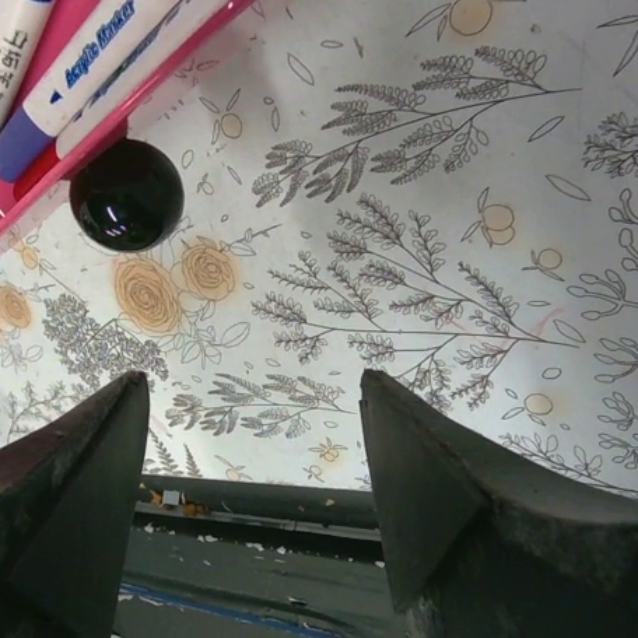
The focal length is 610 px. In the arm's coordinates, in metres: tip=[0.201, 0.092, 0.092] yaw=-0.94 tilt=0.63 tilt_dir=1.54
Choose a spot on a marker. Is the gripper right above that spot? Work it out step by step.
Marker: at (0, 60)
Where the gripper would land: (378, 256)
Error right in the image ≈ -0.085 m
Error up in the image ≈ 0.068 m
Image right, in the arm's axes = (cos(yaw), sin(yaw)) = (cos(-0.94), sin(-0.94)) = (0.590, -0.808)
Image up, in the arm's axes = (-sin(yaw), cos(yaw)) = (0.808, 0.590)
Move = error right × image right + error up × image up = -0.085 × (0.590, -0.808) + 0.068 × (0.808, 0.590) = (0.005, 0.109) m
Target = tip + move = (0.201, 0.092) + (0.005, 0.109) = (0.206, 0.201) m
Length of the move = √(0.005² + 0.109²) = 0.109 m
Lined up (within 0.02 m)? 0.109 ≥ 0.02, so no
